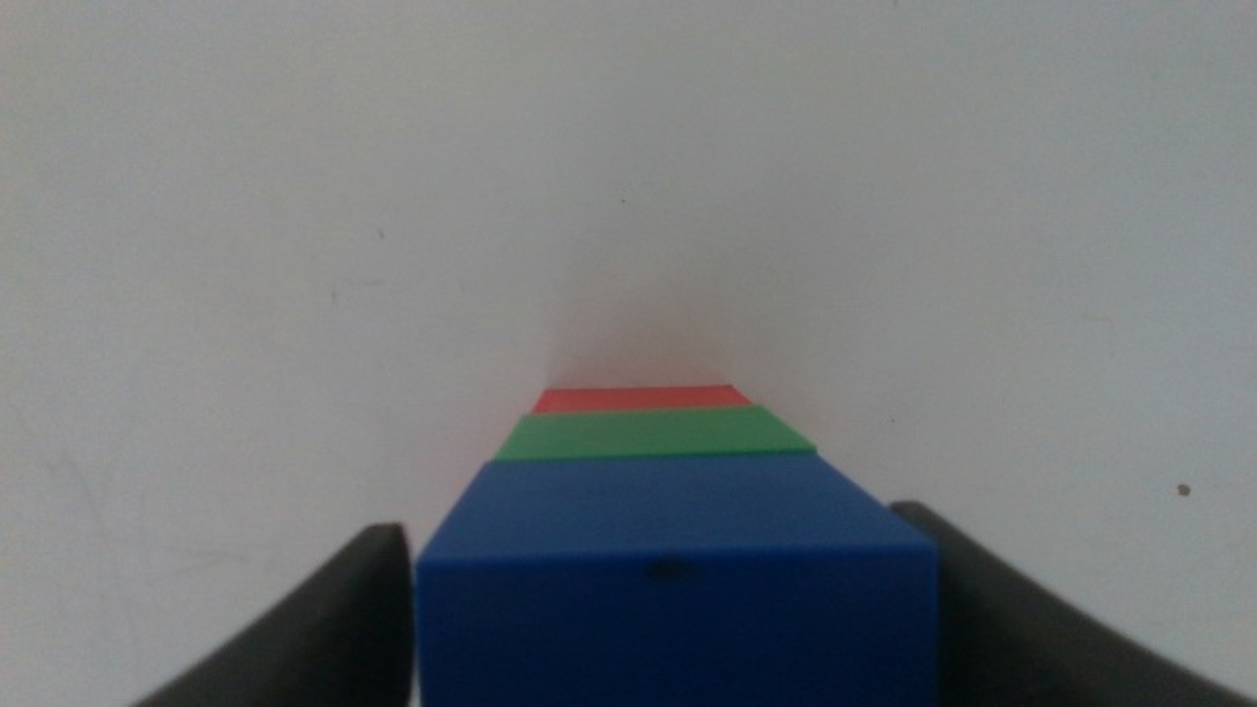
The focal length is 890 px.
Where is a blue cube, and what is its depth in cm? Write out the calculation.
Position in the image: (682, 580)
Endpoints: (417, 580), (935, 580)
Apparent size = 935 - 417 = 518 px
Actual size: about 5.7 cm
Distance = focal length * actual size / apparent size = 890 * 5.7 / 518 = 9.8 cm
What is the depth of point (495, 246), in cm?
22.7
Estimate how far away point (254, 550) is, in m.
0.232
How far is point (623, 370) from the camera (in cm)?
23.0
